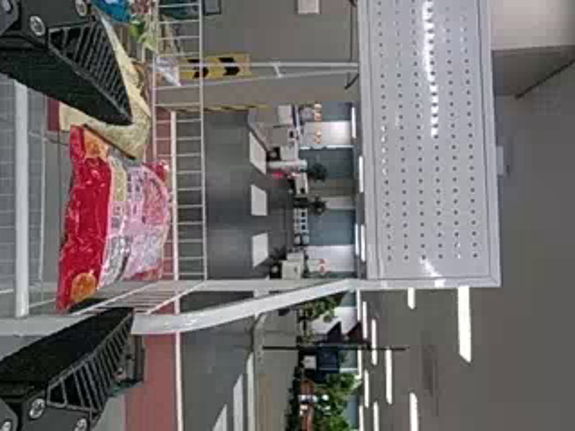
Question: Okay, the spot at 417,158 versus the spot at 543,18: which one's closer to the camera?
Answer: The spot at 417,158.

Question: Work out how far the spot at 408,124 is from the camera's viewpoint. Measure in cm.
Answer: ~55.6 centimetres.

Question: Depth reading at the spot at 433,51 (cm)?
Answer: ~56.3 centimetres.

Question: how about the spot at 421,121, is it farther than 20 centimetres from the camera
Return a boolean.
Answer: True

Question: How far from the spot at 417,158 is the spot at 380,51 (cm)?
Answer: ~16.8 centimetres.

